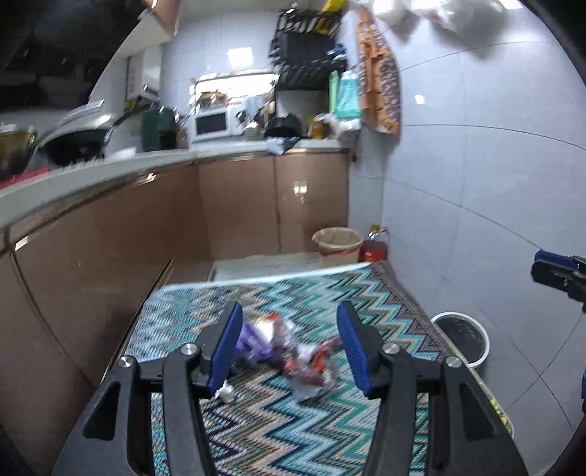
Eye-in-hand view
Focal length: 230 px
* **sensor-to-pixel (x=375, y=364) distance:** 7.2 cm
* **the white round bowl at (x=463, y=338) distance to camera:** 58.7 cm
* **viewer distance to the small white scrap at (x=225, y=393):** 25.5 cm
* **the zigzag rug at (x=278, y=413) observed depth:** 23.7 cm
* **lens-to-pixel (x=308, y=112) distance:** 162.6 cm
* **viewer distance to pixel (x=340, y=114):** 99.0 cm
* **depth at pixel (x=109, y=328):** 34.5 cm
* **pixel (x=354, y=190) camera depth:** 129.7 cm
